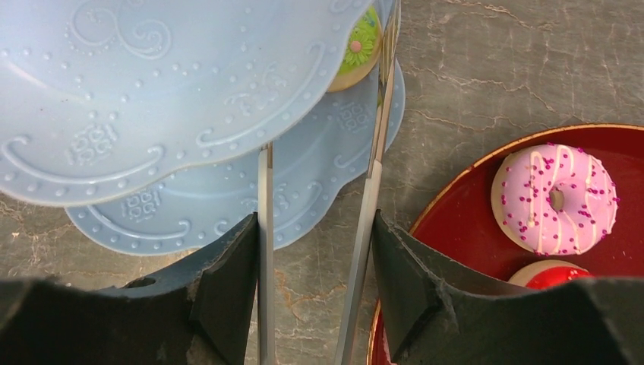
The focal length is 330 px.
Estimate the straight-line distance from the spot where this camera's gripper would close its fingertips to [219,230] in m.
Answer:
0.082

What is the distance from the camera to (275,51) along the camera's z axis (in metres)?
0.110

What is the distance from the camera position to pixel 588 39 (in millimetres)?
238

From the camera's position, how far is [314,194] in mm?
204

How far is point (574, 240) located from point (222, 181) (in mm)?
212

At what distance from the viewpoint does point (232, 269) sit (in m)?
0.099

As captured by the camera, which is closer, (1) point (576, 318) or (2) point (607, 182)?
(1) point (576, 318)

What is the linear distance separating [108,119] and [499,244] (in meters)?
0.225

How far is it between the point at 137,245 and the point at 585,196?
0.265 m

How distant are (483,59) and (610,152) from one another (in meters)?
0.106

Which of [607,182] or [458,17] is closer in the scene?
[607,182]

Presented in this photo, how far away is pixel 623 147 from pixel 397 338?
0.728ft

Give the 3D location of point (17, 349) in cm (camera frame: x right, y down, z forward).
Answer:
(-3.1, 1.7, 3.4)

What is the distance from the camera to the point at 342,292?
21.4 centimetres

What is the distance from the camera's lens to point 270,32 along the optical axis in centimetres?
11.2

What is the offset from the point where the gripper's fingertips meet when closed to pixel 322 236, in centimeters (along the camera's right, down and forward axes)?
(0.3, 1.8, 6.8)

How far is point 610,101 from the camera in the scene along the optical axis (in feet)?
0.764

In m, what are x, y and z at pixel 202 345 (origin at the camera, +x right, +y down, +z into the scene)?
(-0.027, 0.037, 0.075)

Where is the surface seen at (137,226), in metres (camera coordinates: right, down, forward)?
(-0.112, 0.026, 0.201)

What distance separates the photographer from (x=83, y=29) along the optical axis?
4.79 inches

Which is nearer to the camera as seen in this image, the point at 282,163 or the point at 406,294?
the point at 406,294

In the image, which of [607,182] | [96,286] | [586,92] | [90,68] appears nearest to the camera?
[90,68]

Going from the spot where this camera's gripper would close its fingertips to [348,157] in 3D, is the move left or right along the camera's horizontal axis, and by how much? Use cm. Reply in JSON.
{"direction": "right", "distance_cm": 2.0}

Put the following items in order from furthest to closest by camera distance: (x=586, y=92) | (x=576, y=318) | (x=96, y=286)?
1. (x=586, y=92)
2. (x=96, y=286)
3. (x=576, y=318)

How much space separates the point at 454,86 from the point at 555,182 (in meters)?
0.090

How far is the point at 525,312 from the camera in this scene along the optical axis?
4.4 cm

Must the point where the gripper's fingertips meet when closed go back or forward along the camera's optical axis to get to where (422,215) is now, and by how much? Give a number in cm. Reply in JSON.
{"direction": "forward", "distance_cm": 4.3}
